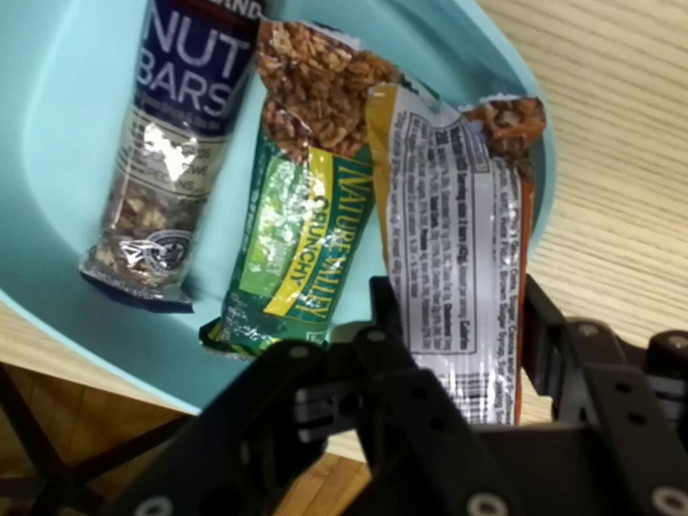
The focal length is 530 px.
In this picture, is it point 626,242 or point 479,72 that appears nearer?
point 479,72

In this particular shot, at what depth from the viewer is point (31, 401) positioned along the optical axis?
4.302 feet

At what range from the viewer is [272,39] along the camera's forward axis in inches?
6.15

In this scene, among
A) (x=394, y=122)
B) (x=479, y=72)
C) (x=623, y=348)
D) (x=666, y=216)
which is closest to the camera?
(x=623, y=348)

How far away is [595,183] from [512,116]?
0.065m

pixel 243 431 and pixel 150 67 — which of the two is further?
pixel 150 67

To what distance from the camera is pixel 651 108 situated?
17.5 cm

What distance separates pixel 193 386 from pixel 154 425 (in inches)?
47.57

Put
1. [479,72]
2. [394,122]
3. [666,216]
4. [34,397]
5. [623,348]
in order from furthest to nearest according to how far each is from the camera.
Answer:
[34,397], [666,216], [479,72], [394,122], [623,348]

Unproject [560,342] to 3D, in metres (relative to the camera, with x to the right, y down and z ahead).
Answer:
(0.052, 0.020, 0.124)

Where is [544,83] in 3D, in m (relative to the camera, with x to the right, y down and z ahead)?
(0.067, -0.058, 0.174)

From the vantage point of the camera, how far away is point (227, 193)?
199 millimetres

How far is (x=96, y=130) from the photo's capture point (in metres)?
0.191

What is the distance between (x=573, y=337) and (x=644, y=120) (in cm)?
9.9

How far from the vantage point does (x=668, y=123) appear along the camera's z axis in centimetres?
17.7

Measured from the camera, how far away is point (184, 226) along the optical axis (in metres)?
0.188

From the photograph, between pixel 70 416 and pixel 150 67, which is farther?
pixel 70 416

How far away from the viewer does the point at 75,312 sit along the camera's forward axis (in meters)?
0.207

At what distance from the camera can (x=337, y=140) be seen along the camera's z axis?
163 mm

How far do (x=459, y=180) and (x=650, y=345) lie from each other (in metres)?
0.060

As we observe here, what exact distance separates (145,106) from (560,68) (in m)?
0.134

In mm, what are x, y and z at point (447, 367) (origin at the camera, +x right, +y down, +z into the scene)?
(30, 31, 150)

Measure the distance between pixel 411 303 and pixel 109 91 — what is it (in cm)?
12.8
